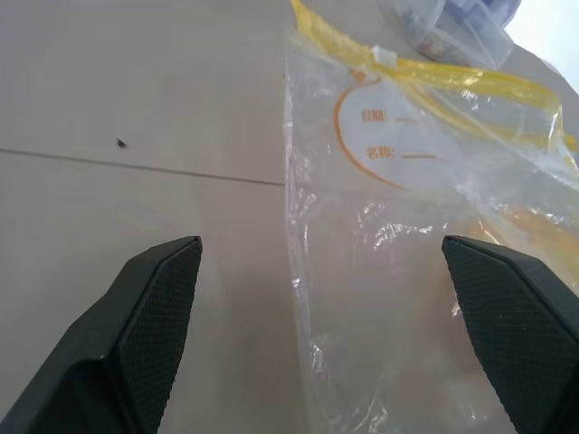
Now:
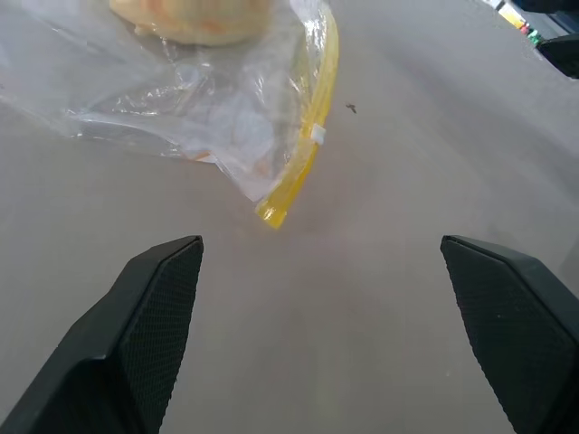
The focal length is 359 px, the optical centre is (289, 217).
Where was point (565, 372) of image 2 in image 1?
on the gripper
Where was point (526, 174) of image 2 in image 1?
out of view
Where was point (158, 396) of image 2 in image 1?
on the gripper
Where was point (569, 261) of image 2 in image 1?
out of view
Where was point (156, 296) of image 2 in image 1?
on the gripper
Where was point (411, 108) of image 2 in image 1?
out of view
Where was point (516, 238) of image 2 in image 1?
out of view
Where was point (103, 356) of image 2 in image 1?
on the gripper
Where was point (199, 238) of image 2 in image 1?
on the gripper
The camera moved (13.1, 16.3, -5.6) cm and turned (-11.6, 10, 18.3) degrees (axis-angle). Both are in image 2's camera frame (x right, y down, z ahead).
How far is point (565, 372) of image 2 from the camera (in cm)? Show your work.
Match in image 1: it moves with the camera, so can't triangulate
Depth by eye ≈ 5.8 cm
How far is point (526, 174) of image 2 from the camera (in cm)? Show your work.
Match in image 1: out of view, so can't triangulate
Depth by eye ≈ 29.0 cm
